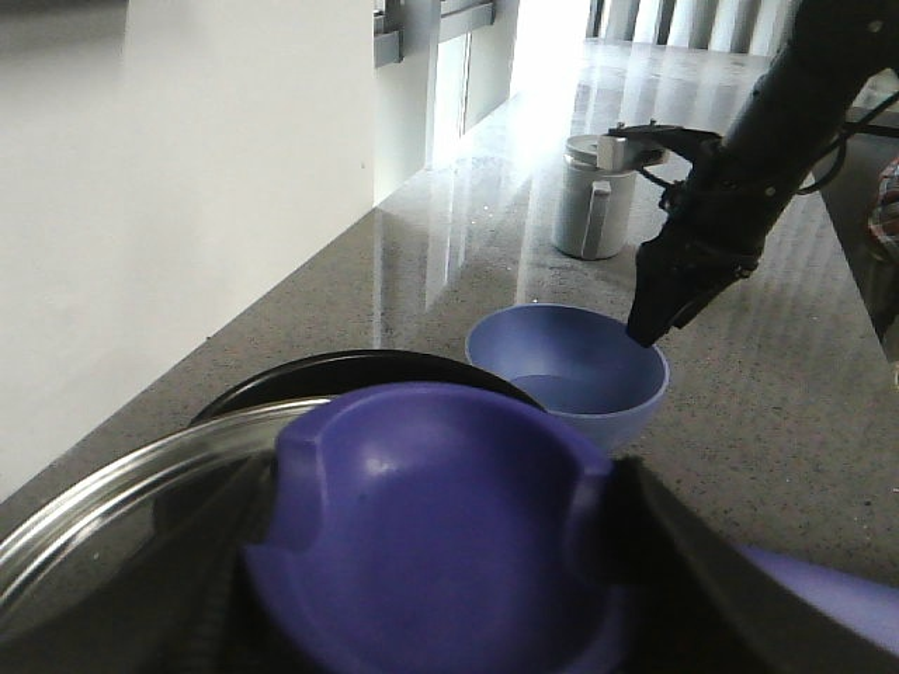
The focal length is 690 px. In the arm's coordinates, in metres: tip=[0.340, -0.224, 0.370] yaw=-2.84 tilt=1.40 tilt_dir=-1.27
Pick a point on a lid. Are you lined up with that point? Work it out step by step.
Lid: at (110, 569)
Going straight down, the gripper lands at: (448, 511)
Error right in the image ≈ -0.037 m
Error up in the image ≈ -0.031 m
Image right, in the arm's axes = (cos(yaw), sin(yaw)) = (cos(-2.84), sin(-2.84)) = (-0.955, -0.297)
Image up, in the arm's axes = (-sin(yaw), cos(yaw)) = (0.297, -0.955)
Move = error right × image right + error up × image up = -0.037 × (-0.955, -0.297) + (-0.031) × (0.297, -0.955) = (0.026, 0.041) m
New position = tip + move = (0.340, -0.224) + (0.026, 0.041) = (0.366, -0.183) m
Distance to move = √(0.026² + 0.041²) = 0.049 m
Lined up (within 0.02 m)? 0.049 ≥ 0.02, so no
